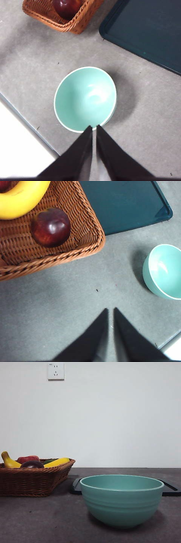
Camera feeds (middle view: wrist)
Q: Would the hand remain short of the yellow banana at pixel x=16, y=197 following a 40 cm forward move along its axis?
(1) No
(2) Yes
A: 1
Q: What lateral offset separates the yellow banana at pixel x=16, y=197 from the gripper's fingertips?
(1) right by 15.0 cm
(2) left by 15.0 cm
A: 2
